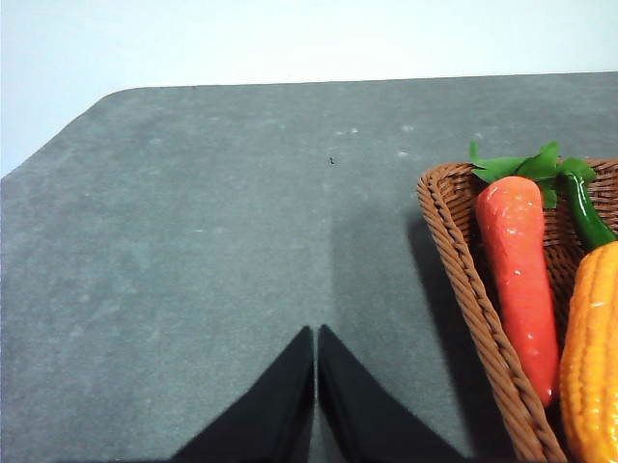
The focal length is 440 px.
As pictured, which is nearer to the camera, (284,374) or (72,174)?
(284,374)

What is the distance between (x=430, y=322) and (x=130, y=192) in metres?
0.31

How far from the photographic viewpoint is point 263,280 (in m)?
0.32

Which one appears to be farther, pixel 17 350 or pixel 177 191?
pixel 177 191

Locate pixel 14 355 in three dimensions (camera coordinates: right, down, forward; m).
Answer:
(-0.189, 0.077, 0.270)

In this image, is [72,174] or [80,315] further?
[72,174]

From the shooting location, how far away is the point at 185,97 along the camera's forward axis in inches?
26.79

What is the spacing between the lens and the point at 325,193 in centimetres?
42.0

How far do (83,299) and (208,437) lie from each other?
280 mm

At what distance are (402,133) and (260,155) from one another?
0.17 metres

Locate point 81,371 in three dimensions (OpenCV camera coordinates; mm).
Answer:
(-141, 83, 259)

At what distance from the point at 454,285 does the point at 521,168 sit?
0.426 ft

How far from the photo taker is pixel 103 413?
9.31 inches

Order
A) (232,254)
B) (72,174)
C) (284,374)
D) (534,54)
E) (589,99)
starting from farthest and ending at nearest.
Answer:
(534,54) → (589,99) → (72,174) → (232,254) → (284,374)

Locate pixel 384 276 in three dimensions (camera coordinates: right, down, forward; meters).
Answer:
(0.046, 0.033, 0.320)

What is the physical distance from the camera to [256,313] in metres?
0.29

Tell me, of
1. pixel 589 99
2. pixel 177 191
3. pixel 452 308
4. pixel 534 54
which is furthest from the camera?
pixel 534 54

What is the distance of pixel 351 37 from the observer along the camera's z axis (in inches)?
26.36

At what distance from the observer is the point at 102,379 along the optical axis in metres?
0.25

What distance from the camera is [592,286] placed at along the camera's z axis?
0.741 ft

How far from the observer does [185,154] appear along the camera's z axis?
0.50 meters

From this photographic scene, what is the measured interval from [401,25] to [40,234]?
0.56 m

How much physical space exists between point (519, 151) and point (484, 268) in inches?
9.45
